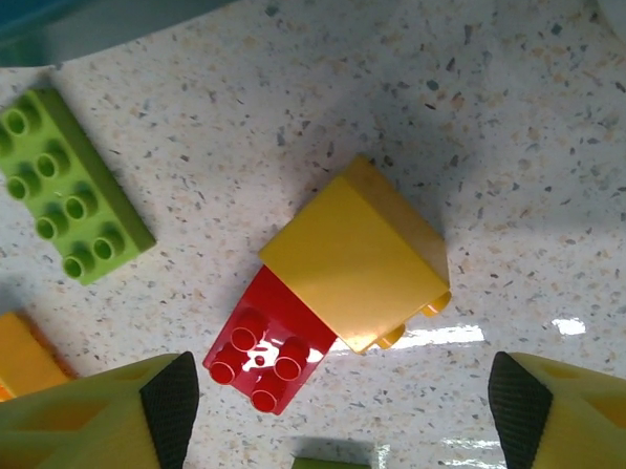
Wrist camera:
The yellow lego at <358, 254>: how do the jaws need to move on all three axes to get there, in mm? Reply in plain English. Looks like 4 millimeters to the right, 21 millimeters up and 18 millimeters forward.
Could you work out how far sideways the hand has to go to line up with the yellow brick at <28, 369>, in mm? Reply in plain English. Roughly 126 millimeters to the left for the yellow brick at <28, 369>.
Does the red lego at <271, 343> appear on the left or right relative to the tool tip? Reply in plain English. That's left.
How far should the end effector advance along its axis to be level with the red lego at <271, 343>, in mm? Reply in plain English. I'd say 30 millimeters.
Along the tool's pointing axis, how far past the tip is the yellow brick at <28, 369>, in mm? Reply in plain English. Roughly 51 millimeters ahead of the tips.
